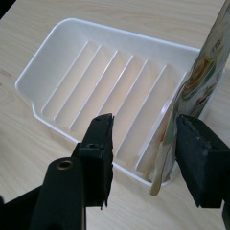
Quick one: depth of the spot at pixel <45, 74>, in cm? 30.5
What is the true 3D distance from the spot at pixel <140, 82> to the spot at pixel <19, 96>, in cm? 25.6
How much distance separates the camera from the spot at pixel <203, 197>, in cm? 7.2
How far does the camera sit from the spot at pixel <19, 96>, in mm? 406
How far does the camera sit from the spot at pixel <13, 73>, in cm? 43.8
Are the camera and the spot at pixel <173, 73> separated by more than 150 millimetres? Yes
